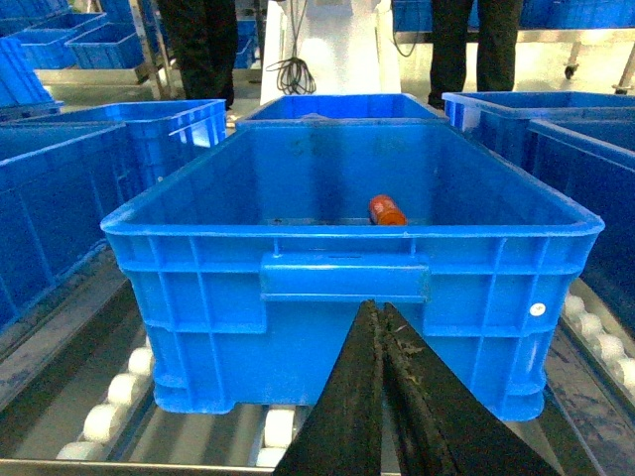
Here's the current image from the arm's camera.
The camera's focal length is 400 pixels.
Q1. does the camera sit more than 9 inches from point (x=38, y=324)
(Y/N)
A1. Y

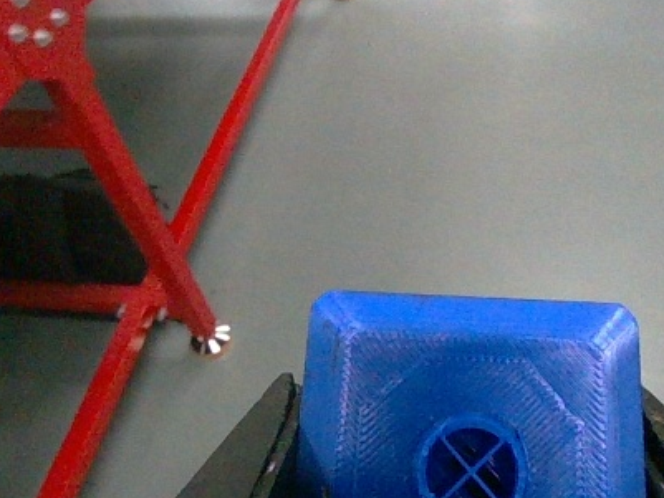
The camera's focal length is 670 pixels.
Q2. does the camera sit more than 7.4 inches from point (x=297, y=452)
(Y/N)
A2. N

